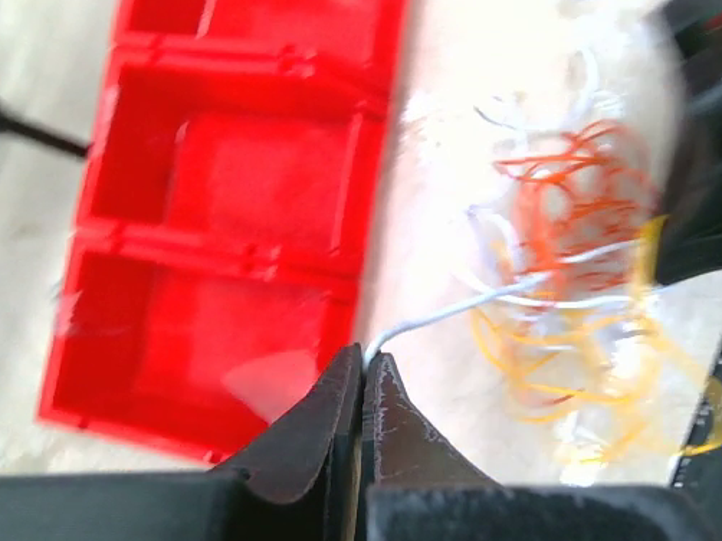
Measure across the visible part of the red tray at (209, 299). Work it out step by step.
Real size: about 18.0 cm
Edge pixels: (93, 148), (372, 203)
Size in the image = sqrt((372 - 93)^2 + (203 - 148)^2) = 284 px
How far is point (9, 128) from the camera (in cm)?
34.0
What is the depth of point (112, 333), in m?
0.382
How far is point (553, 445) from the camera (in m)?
0.362
